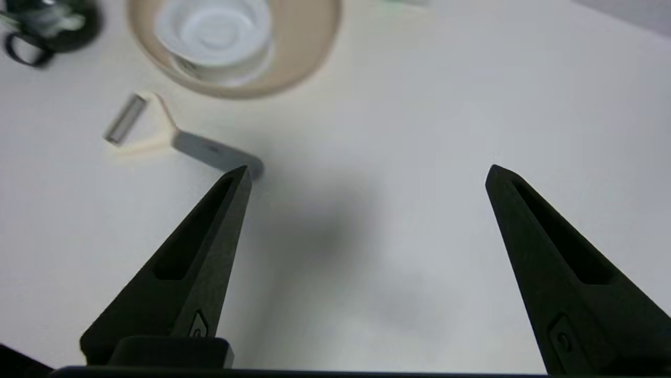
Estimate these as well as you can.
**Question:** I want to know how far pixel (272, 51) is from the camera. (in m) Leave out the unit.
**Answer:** 0.366

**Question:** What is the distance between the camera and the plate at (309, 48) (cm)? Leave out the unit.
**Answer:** 36.9

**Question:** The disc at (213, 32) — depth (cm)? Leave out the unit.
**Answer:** 35.0

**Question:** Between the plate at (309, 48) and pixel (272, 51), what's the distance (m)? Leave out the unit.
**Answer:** 0.040

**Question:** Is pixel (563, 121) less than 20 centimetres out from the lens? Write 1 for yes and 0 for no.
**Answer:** 0

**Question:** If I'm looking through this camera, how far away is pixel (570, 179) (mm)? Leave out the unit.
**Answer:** 354

